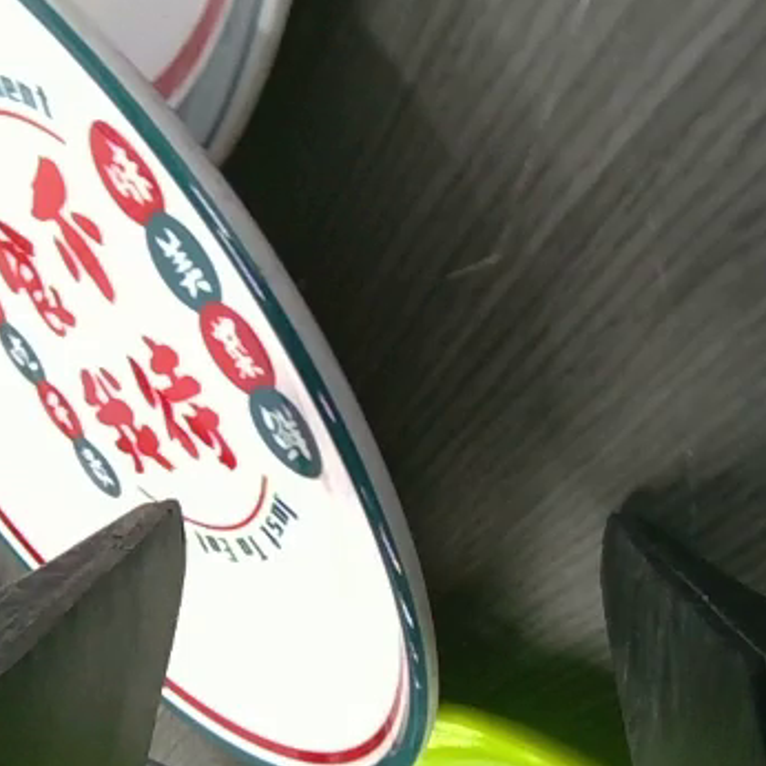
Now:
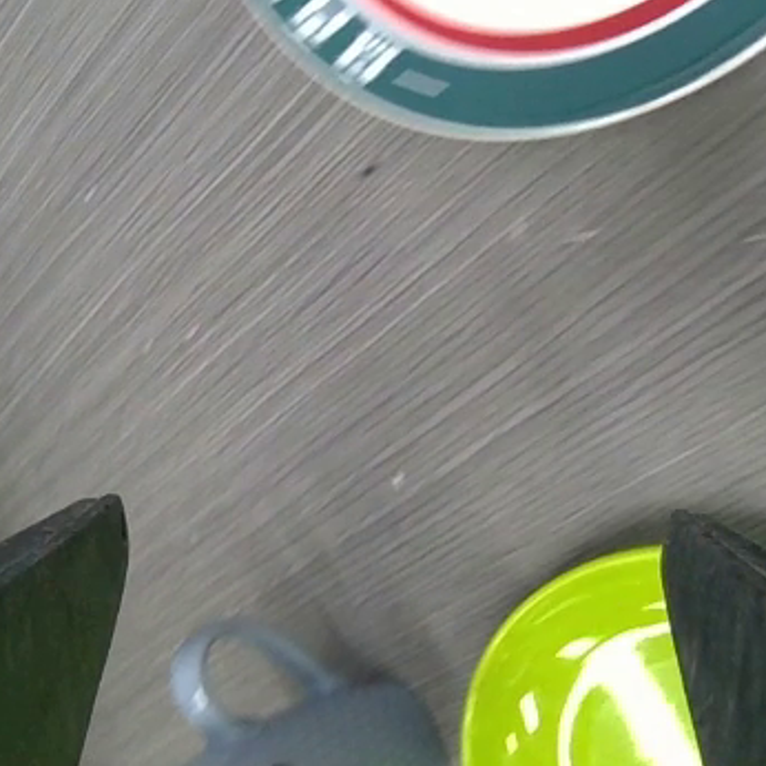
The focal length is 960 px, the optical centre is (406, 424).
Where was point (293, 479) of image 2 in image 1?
hidden
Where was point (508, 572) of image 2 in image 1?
hidden
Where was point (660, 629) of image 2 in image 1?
out of view
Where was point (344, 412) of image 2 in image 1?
hidden
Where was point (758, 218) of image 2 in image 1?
[455, 243]
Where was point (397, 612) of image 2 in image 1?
hidden
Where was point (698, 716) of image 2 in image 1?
on the gripper
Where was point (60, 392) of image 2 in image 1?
out of view
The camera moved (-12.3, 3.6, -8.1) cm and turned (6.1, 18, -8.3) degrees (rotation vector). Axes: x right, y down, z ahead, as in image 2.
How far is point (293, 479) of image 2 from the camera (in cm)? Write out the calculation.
In image 1: hidden, so can't triangulate
Depth by eye ≈ 32.2 cm
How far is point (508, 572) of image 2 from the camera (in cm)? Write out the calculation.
In image 1: hidden, so can't triangulate
Depth by eye ≈ 28.9 cm
